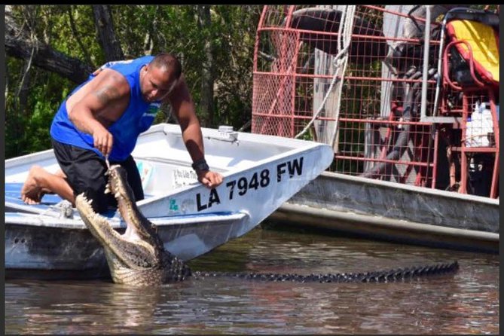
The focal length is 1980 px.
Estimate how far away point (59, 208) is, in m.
14.34
